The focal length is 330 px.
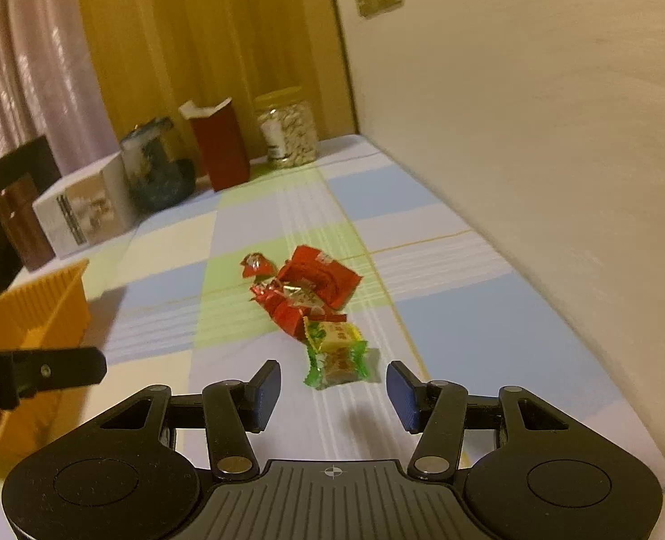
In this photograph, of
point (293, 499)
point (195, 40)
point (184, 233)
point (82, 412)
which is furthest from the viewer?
point (195, 40)

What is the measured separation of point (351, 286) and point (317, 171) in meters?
0.313

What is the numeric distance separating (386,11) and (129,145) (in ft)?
1.561

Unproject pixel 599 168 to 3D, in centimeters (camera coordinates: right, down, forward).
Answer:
(16.4, -6.5, 15.2)

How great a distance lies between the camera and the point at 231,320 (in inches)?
11.56

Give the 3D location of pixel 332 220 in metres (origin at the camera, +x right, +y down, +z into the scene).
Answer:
(0.000, -0.060, 0.404)

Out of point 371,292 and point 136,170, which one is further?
point 136,170

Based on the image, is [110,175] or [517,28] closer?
[517,28]

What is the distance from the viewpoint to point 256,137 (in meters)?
0.654

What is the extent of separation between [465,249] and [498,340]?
116 mm

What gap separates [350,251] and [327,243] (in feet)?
0.107

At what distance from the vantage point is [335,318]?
256 mm

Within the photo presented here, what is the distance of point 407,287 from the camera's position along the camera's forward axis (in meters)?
0.286

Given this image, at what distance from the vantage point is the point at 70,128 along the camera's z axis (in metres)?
1.166

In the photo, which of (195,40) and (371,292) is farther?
(195,40)

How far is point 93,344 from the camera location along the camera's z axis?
302 millimetres

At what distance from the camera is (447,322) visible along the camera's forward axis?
0.244m

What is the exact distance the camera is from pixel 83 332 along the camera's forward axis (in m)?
0.321

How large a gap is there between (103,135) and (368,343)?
1.659m

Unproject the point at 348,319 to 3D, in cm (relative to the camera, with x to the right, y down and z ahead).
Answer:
(1.3, 4.0, 26.8)

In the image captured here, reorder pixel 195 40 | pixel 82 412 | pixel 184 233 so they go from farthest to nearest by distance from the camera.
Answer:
pixel 195 40 > pixel 184 233 > pixel 82 412

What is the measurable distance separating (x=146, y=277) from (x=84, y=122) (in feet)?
4.636

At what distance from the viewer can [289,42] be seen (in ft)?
1.826
